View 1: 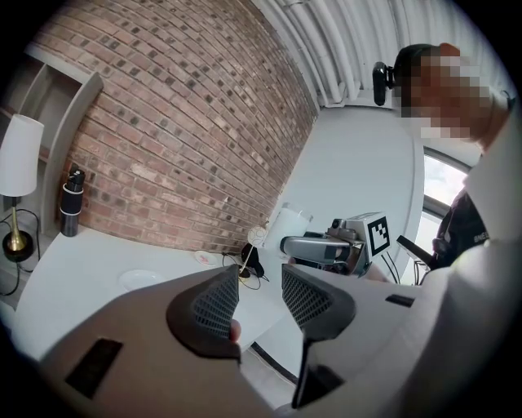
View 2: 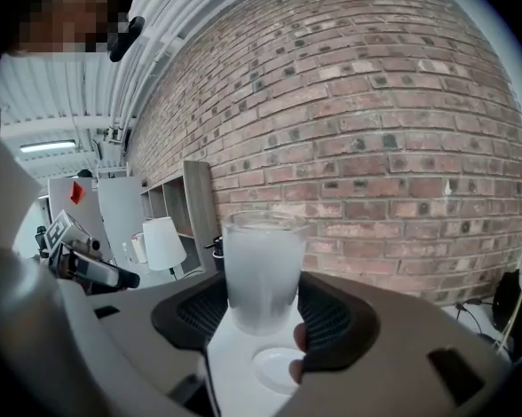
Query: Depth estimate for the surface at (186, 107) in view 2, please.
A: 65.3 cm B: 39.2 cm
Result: A
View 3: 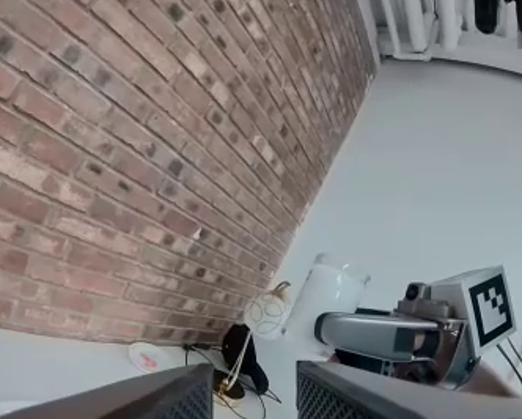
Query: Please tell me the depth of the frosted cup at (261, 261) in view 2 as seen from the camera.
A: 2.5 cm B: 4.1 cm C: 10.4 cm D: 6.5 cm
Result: D
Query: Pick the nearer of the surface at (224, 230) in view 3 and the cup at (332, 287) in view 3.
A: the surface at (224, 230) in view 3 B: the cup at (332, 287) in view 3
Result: B
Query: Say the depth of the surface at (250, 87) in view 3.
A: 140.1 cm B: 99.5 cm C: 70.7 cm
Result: C
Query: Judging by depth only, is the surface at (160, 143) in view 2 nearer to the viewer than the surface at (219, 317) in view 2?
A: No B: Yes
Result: A
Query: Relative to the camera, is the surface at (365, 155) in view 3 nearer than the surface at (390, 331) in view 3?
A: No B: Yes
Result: A
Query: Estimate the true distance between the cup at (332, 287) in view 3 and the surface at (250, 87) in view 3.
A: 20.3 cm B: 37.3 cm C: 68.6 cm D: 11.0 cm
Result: C
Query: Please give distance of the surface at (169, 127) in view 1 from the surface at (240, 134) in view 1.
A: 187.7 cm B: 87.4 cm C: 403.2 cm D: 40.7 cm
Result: D
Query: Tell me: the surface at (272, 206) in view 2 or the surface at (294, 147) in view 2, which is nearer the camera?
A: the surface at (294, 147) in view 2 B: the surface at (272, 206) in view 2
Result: A
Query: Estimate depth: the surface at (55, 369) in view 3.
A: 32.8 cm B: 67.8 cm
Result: A
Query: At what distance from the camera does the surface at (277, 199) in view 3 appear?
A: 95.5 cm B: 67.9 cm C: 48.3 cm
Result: A
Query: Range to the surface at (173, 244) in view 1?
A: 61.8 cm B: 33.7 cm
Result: A
